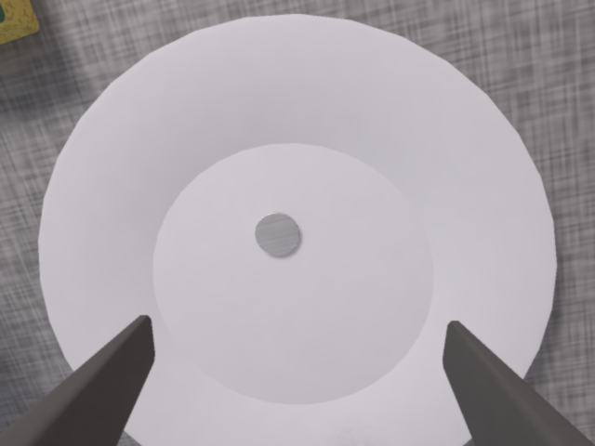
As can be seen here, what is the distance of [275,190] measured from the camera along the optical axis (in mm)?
212

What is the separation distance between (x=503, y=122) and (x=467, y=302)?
0.093 m

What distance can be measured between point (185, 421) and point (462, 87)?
0.766 ft

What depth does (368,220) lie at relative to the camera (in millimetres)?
214

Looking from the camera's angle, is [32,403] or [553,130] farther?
[32,403]

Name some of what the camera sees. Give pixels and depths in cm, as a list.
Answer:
- coin (277, 233): 21.6 cm
- plate (363, 267): 22.1 cm

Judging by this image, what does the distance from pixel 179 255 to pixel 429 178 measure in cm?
13.6

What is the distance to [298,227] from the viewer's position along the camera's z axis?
0.217 metres

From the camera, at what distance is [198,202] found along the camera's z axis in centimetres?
21.6

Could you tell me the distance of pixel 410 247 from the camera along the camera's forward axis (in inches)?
8.53

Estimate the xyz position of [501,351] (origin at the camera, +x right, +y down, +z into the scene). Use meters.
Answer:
(0.108, 0.068, 0.219)

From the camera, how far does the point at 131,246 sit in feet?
0.725

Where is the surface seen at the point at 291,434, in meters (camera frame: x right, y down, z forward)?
(-0.004, 0.125, 0.246)

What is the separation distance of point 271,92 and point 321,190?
0.176 ft

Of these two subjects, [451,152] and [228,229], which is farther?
[228,229]

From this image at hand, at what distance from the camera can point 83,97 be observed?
0.686 ft

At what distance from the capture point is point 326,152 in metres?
0.206

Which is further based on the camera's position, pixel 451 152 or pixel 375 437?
pixel 375 437
